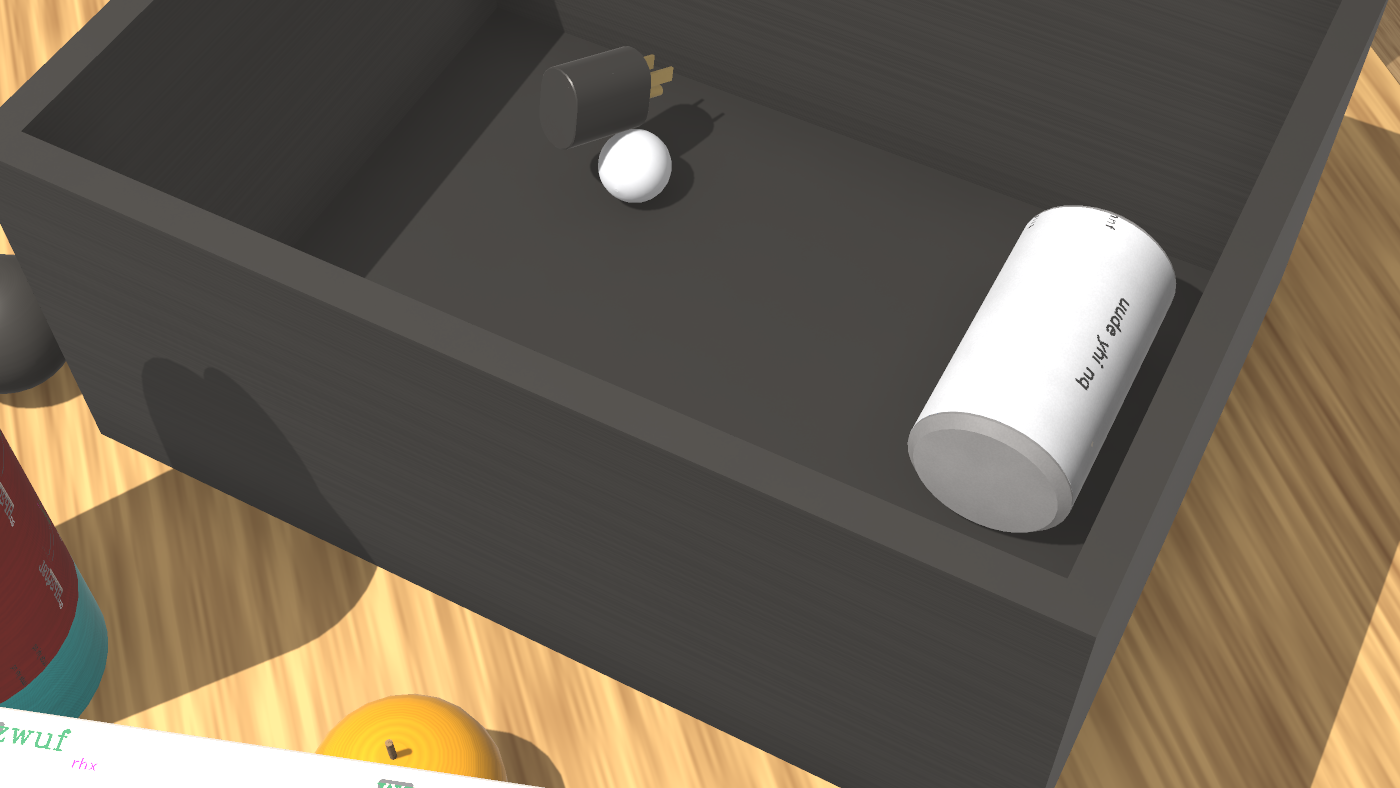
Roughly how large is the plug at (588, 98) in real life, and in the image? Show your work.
Actual size ≈ 6.2 cm
Edges: (540, 114), (672, 72)
Size in the image = √((672 − 540)² + (114 − 72)²) = 139 px
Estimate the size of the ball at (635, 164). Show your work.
Actual size ≈ 3.1 cm
Edges: (635, 129), (635, 202)
Size in the image = 202 − 129 = 73 px
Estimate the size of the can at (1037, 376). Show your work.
Actual size ≈ 13.3 cm
Edges: (966, 518), (1118, 215)
Size in the image = √((1118 − 966)² + (518 − 215)²) = 339 px
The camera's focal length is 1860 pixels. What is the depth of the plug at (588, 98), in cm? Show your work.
Distance = focal length × actual size / size in the image = 1860 × 6.2 / 139 = 83.0 cm
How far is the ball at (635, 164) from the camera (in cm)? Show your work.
Distance = focal length × actual size / size in the image = 1860 × 3.1 / 73 = 79.0 cm
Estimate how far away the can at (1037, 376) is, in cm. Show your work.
Distance = focal length × actual size / size in the image = 1860 × 13.3 / 339 = 73.0 cm
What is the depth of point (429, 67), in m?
0.858
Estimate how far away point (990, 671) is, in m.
0.548
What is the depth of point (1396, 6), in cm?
196.0
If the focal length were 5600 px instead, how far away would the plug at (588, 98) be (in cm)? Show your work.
Distance = focal length × actual size / size in the image = 5600 × 6.2 / 139 = 249.8 cm
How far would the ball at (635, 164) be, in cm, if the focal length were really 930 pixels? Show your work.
Distance = focal length × actual size / size in the image = 930 × 3.1 / 73 = 39.5 cm
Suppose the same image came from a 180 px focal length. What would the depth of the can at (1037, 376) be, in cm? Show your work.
Distance = focal length × actual size / size in the image = 180 × 13.3 / 339 = 7.1 cm
